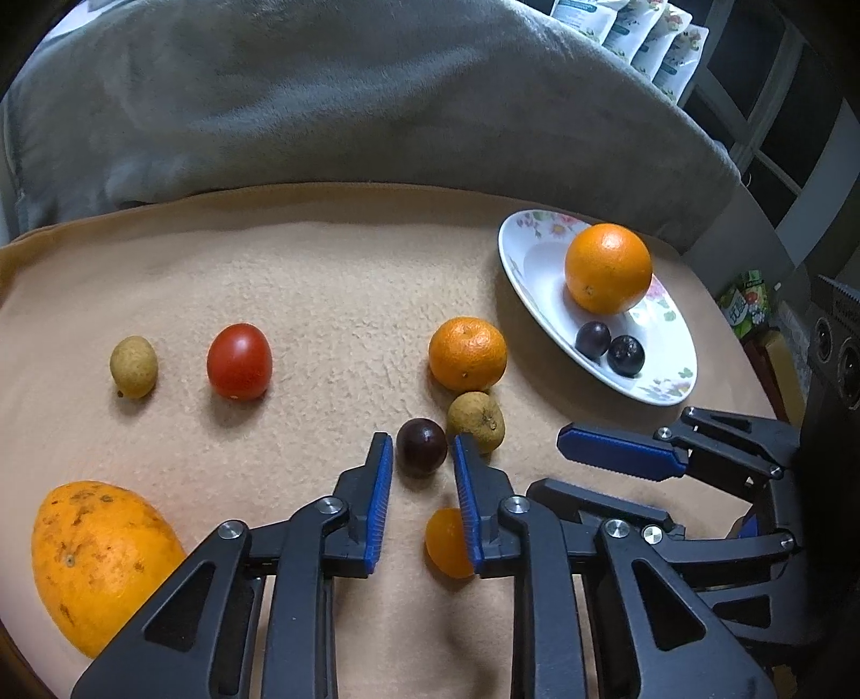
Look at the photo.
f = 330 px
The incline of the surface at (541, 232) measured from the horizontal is 30 degrees.
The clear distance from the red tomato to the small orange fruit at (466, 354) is 0.07 m.
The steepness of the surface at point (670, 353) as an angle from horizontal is 36 degrees.
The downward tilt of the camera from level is 53 degrees.
